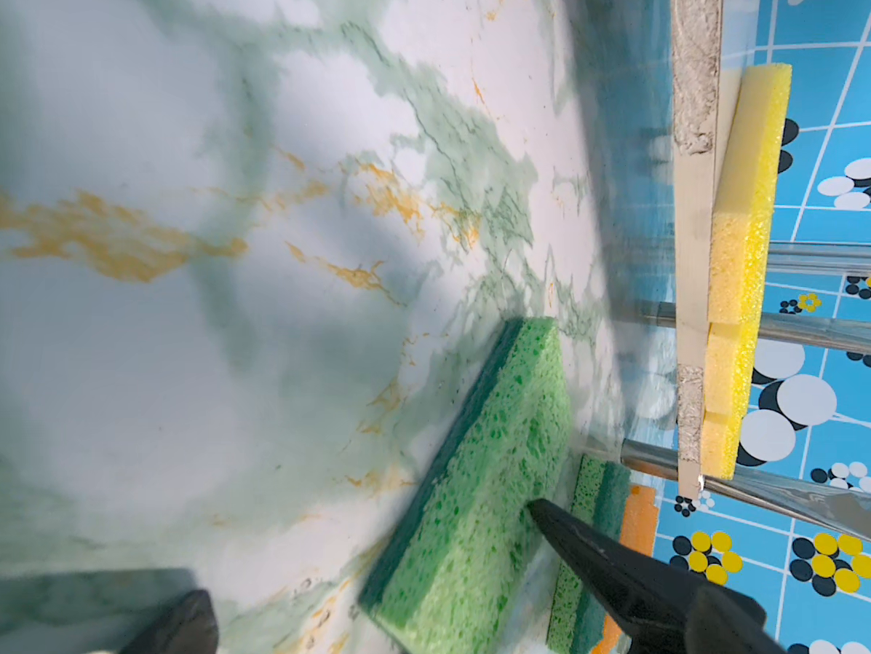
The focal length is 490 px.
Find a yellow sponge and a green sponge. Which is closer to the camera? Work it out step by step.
Yellow sponge: pixel (745, 197), depth ≈ 21.0 cm
Green sponge: pixel (449, 570), depth ≈ 14.8 cm
Comparison: 14.8 < 21.0
Closer to the camera: green sponge
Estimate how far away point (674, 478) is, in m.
0.421
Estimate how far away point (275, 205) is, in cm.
10.0
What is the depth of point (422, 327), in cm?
15.1
